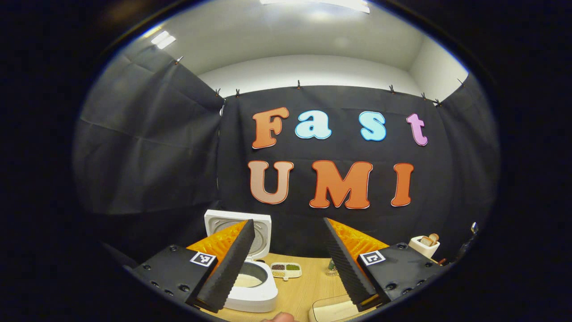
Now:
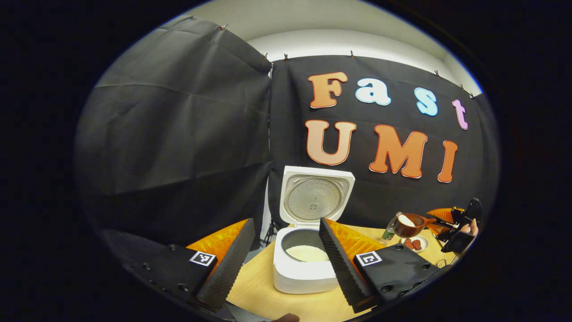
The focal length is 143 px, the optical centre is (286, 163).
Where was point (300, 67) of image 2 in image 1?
[248, 103]
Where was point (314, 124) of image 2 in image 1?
[255, 165]
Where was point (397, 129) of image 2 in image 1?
[337, 162]
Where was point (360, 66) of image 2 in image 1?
[305, 98]
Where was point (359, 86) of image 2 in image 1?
[299, 120]
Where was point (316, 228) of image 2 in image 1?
[246, 265]
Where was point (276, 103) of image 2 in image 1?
[223, 143]
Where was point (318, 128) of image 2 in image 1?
[259, 169]
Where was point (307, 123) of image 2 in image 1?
[249, 164]
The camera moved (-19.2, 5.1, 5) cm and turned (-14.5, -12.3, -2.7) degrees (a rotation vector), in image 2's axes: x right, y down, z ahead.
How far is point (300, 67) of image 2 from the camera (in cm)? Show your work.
Same point in image 1: (248, 103)
Lens distortion: too large to triangulate
Estimated depth ~ 94.0 cm
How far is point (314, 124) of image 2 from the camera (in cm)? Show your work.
Same point in image 1: (255, 165)
Lens distortion: too large to triangulate
Estimated depth ~ 93.9 cm
